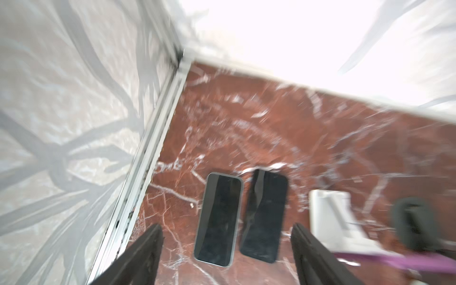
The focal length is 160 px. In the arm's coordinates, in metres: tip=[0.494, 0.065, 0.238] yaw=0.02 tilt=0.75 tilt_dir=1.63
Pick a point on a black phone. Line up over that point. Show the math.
Black phone: pixel (265, 215)
Spot straight below the gripper: (230, 204)
Gap right in the image ≈ 0.066 m
Gap up in the image ≈ -0.017 m
Image right, in the arm's axes = (cos(yaw), sin(yaw)) = (cos(0.02), sin(0.02)) = (1.000, 0.020)
Image up, in the arm's axes = (-sin(yaw), cos(yaw)) = (-0.020, 1.000)
Move = gap right × image right + gap up × image up = 0.066 × (1.000, 0.020) + (-0.017) × (-0.020, 1.000) = (0.066, -0.016) m
Target = tip + move = (0.494, 0.065) + (0.066, -0.016) = (0.560, 0.049) m
Length of the move = √(0.066² + (-0.016)²) = 0.068 m
Lined up before the move (within 0.02 m)? 0.068 ≥ 0.02, so no
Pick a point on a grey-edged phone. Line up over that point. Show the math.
Grey-edged phone: pixel (218, 219)
Spot straight below the gripper: (230, 204)
Gap right in the image ≈ -0.021 m
Gap up in the image ≈ -0.024 m
Image right, in the arm's axes = (cos(yaw), sin(yaw)) = (cos(0.02), sin(0.02)) = (1.000, 0.020)
Image up, in the arm's axes = (-sin(yaw), cos(yaw)) = (-0.020, 1.000)
Move = gap right × image right + gap up × image up = -0.021 × (1.000, 0.020) + (-0.024) × (-0.020, 1.000) = (-0.021, -0.024) m
Target = tip + move = (0.494, 0.065) + (-0.021, -0.024) = (0.473, 0.041) m
Length of the move = √((-0.021)² + (-0.024)²) = 0.032 m
Lined up before the move (within 0.02 m)? 0.032 ≥ 0.02, so no
